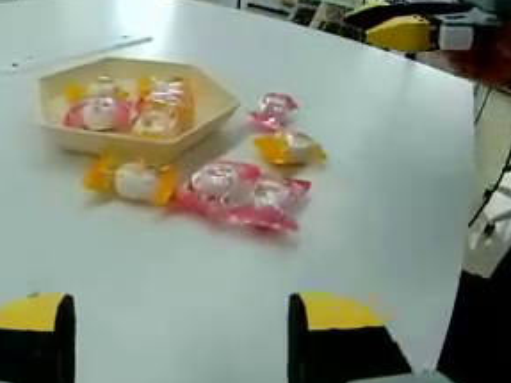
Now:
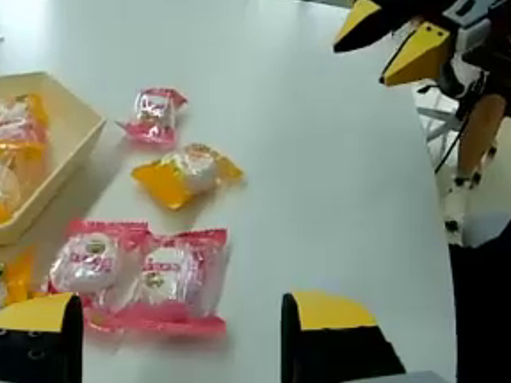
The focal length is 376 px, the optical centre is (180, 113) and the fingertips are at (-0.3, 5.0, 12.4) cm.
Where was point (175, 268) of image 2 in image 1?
[275, 189]
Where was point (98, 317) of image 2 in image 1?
[218, 210]
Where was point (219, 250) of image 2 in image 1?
[303, 193]
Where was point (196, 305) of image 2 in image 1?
[284, 213]
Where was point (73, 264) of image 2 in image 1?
[209, 175]
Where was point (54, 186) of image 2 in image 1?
[201, 132]
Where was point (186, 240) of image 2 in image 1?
[283, 181]
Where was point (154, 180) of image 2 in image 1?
[266, 147]
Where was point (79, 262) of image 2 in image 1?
[213, 175]
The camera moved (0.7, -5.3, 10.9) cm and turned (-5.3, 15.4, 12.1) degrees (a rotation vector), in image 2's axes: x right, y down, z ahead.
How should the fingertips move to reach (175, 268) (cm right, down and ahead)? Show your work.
Match in image 1: (275, 189)
Lens distortion: small
With the camera's turn undone = (275, 189) rotated by (5.3, -15.4, -12.1) degrees = (182, 141)
Disparity in y = 141 - 268 = -127 px
Pixels from centre = 141 - 113 = 28 px
Depth = (focal length × move down - pixels from centre × move ahead) / disparity = (376 × (-5.3) - 28 × 10.9) / (-127) = (-1992.8 - 305.2) / (-127) = -2298 / (-127) = 18.1 cm
Right of the camera ≈ -0.3 cm
Down from the camera ≈ 7.9 cm
Offset = (right, down, depth) - fingertips = (-0.3, 7.9, 18.1) - (-0.3, 5.0, 12.4) = (0.0, 2.9, 5.7) cm
Would closing now pinch that exact spot? no
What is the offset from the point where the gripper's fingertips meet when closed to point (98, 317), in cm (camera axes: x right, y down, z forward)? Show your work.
Match in image 1: (218, 210)
Lens distortion: too large to triangulate
Depth by eye ≈ 15.6 cm
Right of the camera ≈ -3.9 cm
Down from the camera ≈ 9.7 cm
Offset = (right, down, depth) - fingertips = (-3.9, 9.7, 15.6) - (-0.3, 5.0, 12.4) = (-3.6, 4.7, 3.2) cm
Would closing now pinch that exact spot? no
